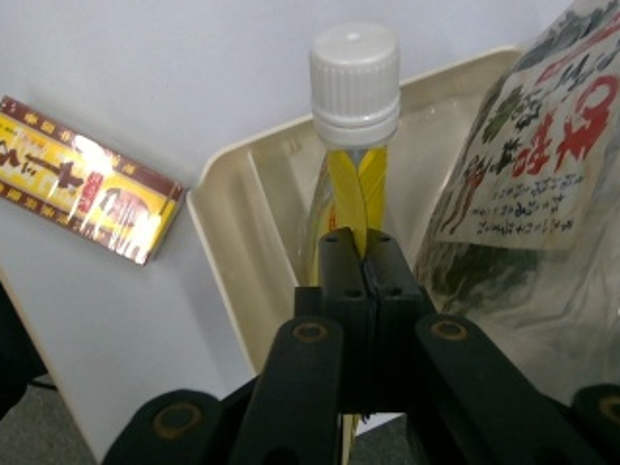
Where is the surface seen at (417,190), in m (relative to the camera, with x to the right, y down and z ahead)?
(0.080, -0.031, 0.311)

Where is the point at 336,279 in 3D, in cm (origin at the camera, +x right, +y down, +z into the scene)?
(0.6, 1.0, 8.9)

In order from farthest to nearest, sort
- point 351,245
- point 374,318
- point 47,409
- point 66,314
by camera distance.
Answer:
point 47,409, point 66,314, point 351,245, point 374,318

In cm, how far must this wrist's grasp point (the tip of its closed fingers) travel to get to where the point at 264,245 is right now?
19.4

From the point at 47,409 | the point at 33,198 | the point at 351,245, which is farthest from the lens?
the point at 47,409

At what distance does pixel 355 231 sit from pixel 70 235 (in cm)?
24.9

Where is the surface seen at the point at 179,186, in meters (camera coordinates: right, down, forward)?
(-0.085, -0.030, 0.275)

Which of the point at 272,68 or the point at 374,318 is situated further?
the point at 272,68

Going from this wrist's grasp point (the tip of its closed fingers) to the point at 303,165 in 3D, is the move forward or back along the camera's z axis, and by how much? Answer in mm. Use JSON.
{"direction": "forward", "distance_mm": 188}

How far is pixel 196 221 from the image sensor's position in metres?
0.210

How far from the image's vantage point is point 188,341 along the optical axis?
311mm

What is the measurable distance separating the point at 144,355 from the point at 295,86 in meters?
0.223

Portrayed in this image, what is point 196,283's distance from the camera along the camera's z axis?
1.005ft

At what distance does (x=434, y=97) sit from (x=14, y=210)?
30.2cm

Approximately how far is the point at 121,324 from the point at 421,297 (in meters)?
0.278

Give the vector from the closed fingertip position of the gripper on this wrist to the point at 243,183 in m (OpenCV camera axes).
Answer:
(-0.057, -0.040, 0.177)

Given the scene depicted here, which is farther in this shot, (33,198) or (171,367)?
(171,367)

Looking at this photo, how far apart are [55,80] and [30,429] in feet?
3.231

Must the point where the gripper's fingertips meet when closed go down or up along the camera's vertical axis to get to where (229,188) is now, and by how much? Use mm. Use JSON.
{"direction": "up", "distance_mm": 35}

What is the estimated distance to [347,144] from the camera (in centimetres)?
9.9

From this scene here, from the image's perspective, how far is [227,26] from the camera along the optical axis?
289 mm

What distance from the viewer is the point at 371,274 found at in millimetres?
92

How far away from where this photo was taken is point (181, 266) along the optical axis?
304 millimetres

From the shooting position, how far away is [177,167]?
29.6cm

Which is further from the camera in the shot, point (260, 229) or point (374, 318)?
point (260, 229)

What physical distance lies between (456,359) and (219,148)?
26.0 centimetres

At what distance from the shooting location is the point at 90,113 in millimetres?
287
